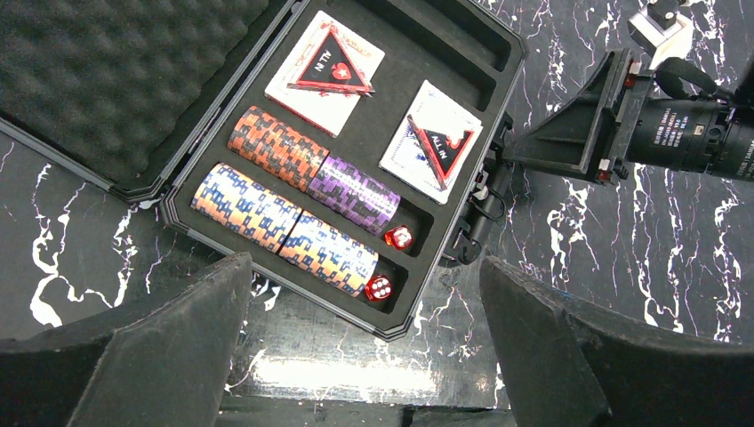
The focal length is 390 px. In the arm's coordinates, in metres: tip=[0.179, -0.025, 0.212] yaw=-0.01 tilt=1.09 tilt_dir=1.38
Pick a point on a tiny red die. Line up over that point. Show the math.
Tiny red die: pixel (399, 237)
Going straight down, the gripper lands at: (302, 274)
Gap right in the image ≈ 0.081 m
Gap up in the image ≈ 0.031 m
Image right, in the arm's axes = (cos(yaw), sin(yaw)) = (cos(-0.01), sin(-0.01)) = (1.000, -0.010)
Image up, in the arm's axes = (-sin(yaw), cos(yaw)) = (0.010, 1.000)
Move = gap right · image right + gap up · image up = 0.081 · (1.000, -0.010) + 0.031 · (0.010, 1.000) = (0.081, 0.030) m
Goal = tip + move = (0.179, -0.025) + (0.081, 0.030) = (0.260, 0.005) m
Distance to move = √(0.081² + 0.030²) = 0.086 m
Lined up before the move (within 0.02 m)? 0.086 ≥ 0.02, so no
